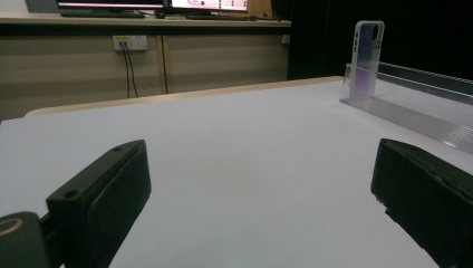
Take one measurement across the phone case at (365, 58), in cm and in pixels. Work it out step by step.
Physical span ≈ 14.1 cm
Opposite edges: (360, 96), (370, 21)
Apparent span = √((370 − 360)² + (96 − 21)²) = 76 px
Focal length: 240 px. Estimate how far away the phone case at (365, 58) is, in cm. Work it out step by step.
Distance = focal length × physical span / apparent span = 240 × 14.1 / 76 = 44.5 cm
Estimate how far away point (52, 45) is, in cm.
114.8
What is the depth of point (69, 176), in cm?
24.6
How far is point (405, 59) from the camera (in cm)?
106.9
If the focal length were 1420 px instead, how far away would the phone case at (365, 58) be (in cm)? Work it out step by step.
Distance = focal length × physical span / apparent span = 1420 × 14.1 / 76 = 263.4 cm
